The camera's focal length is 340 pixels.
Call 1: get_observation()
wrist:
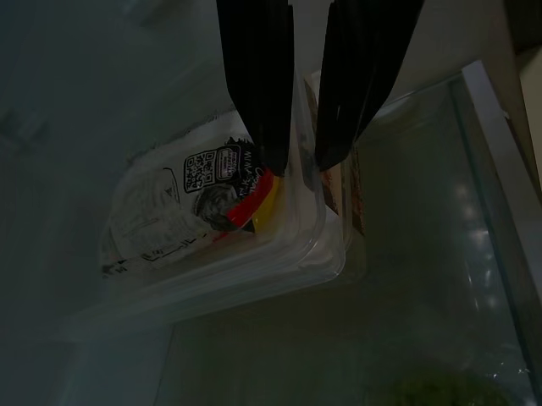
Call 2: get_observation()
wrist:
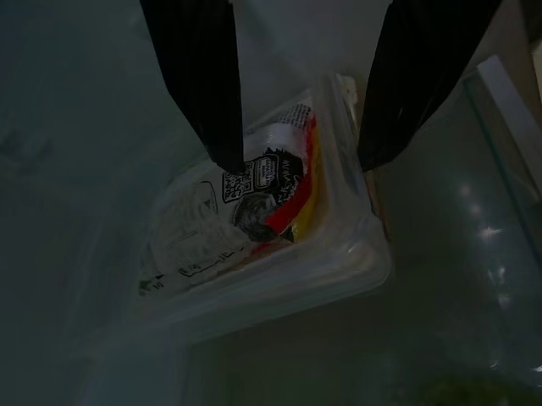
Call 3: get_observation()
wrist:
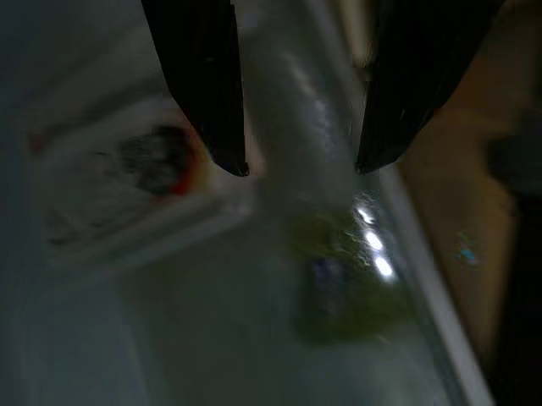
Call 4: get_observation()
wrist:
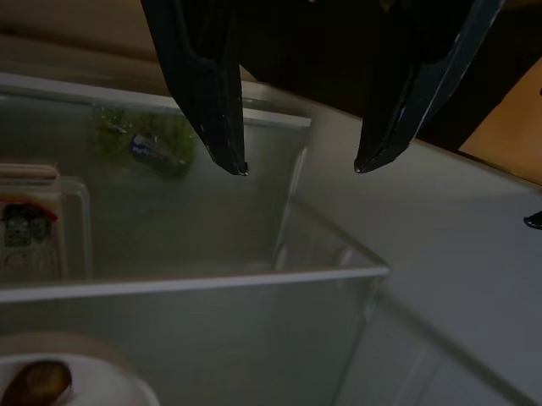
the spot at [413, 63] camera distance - 2.7 in
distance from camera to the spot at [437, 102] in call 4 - 3.1 in
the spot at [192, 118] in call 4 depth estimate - 3.2 in
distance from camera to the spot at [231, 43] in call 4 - 3.0 in
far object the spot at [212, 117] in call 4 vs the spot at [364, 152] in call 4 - The spot at [364, 152] in call 4
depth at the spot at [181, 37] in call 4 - 2.6 in
